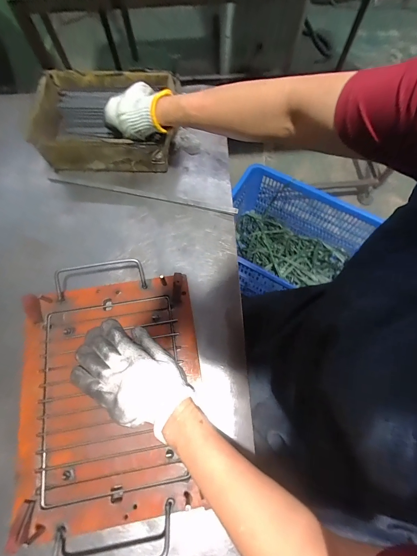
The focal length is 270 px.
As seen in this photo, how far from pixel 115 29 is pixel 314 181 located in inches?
57.97

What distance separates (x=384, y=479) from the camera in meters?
0.218

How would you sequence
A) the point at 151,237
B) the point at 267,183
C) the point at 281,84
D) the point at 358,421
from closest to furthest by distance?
1. the point at 358,421
2. the point at 281,84
3. the point at 151,237
4. the point at 267,183

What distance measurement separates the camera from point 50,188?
0.495m

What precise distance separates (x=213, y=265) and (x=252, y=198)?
2.552 ft

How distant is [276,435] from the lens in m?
0.425

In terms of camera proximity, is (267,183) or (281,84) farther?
(267,183)

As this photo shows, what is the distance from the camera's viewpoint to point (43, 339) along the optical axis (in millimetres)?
391

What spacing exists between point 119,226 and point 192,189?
15.1 cm

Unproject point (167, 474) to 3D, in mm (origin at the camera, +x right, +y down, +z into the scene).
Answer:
(-52, 248, 339)

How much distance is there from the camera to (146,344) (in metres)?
0.374

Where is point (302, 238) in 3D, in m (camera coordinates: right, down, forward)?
(0.418, -0.176, 1.192)

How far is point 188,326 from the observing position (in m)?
0.409

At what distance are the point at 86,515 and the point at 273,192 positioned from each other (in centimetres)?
112.1

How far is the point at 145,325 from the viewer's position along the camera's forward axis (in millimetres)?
399

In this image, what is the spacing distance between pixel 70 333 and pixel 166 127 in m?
0.340

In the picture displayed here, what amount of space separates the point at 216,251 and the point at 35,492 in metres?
0.405

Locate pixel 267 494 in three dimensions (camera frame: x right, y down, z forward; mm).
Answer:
(57, 211, 261)

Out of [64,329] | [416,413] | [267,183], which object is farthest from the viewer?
[267,183]

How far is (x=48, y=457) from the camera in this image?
0.343 meters

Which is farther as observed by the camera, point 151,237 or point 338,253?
point 338,253

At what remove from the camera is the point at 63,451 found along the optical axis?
345 mm

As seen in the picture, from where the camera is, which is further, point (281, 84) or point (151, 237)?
point (151, 237)
